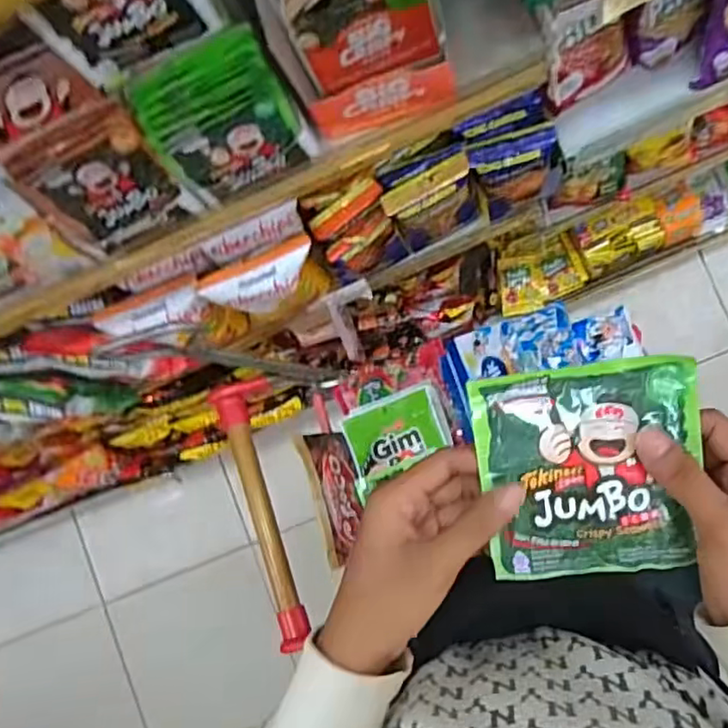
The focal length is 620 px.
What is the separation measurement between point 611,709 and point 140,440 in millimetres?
1133

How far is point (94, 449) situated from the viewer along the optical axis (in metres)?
1.287

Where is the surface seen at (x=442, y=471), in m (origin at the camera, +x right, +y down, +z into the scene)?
(0.046, 0.063, 0.343)

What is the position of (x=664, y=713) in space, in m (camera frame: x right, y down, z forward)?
(0.172, 0.200, 0.310)

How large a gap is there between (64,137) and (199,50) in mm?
143

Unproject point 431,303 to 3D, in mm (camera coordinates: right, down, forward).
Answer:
(140, -103, 1219)

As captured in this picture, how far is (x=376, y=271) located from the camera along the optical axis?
0.971m

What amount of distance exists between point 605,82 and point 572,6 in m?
0.222

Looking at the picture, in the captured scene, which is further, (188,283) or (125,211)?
(188,283)

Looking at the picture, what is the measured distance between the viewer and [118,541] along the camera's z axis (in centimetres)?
156.8

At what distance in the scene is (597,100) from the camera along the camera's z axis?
789 mm

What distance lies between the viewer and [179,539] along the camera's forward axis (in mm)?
1586

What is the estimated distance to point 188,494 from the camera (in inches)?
62.71

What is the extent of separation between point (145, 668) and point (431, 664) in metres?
1.410

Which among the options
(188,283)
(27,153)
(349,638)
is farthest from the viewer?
(188,283)

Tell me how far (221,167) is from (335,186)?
244 mm

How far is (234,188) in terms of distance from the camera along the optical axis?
0.666 m

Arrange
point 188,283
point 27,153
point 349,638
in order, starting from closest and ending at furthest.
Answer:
point 349,638, point 27,153, point 188,283

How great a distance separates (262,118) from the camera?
605 millimetres

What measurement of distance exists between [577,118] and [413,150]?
8.32 inches

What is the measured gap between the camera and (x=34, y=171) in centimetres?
64.3

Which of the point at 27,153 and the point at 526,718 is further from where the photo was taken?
the point at 27,153
